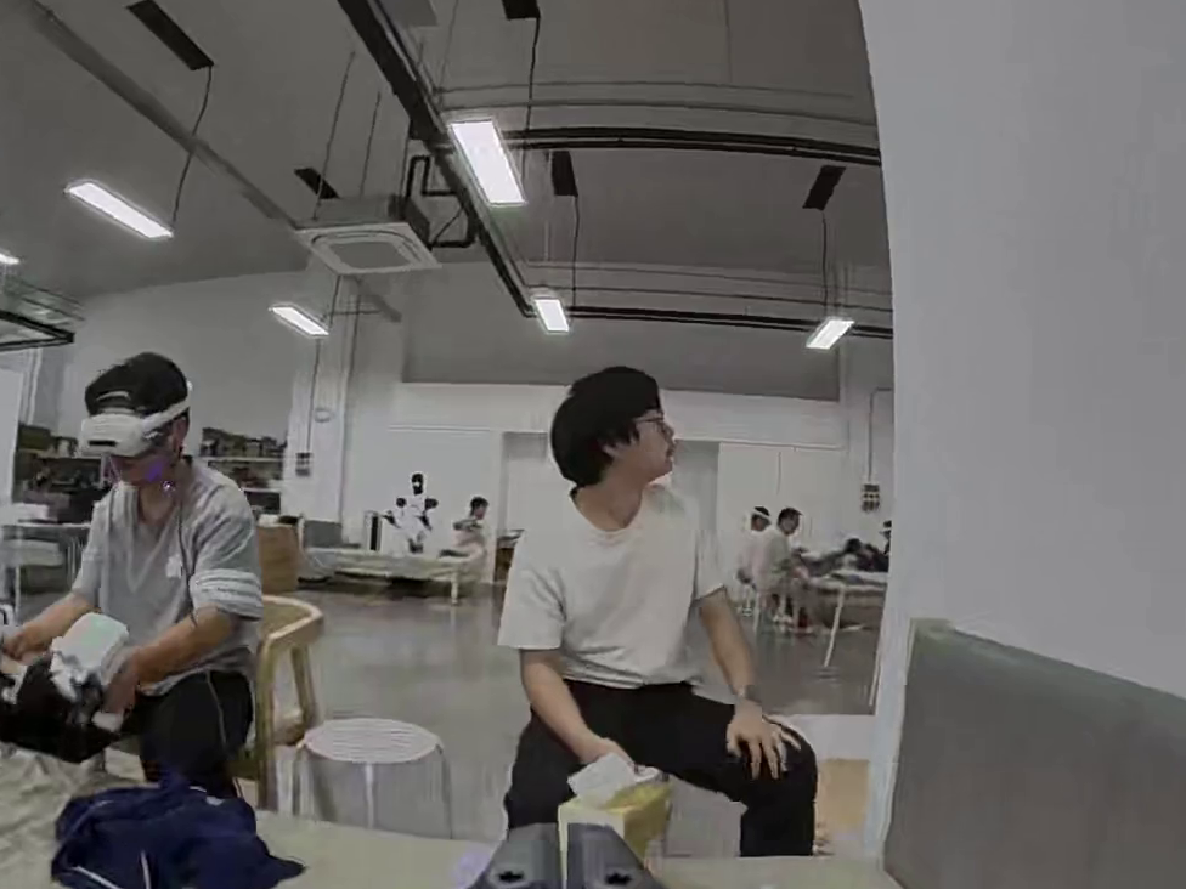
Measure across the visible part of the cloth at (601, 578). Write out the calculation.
Physical span: about 41.4 cm
Edge pixels: (513, 563), (703, 597)
Span in the image = sqrt((703 - 513)^2 + (597 - 563)^2) = 193 px
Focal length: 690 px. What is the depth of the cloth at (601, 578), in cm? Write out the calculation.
Depth = focal length * physical span / span in the image = 690 * 41.4 / 193 = 148.0 cm
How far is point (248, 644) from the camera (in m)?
1.406
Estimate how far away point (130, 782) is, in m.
1.008
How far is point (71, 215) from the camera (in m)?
7.718
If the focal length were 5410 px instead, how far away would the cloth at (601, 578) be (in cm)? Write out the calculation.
Depth = focal length * physical span / span in the image = 5410 * 41.4 / 193 = 1160.5 cm
